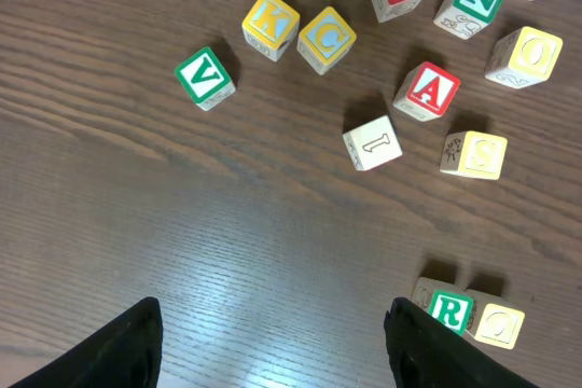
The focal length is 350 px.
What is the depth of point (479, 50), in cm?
26.6
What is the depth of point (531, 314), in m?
0.283
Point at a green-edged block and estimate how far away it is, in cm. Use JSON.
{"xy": [452, 305], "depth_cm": 25.4}
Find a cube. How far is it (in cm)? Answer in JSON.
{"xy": [327, 36], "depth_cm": 23.9}
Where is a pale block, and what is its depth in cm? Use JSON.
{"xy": [372, 143], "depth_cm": 24.5}
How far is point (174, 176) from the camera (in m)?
0.281
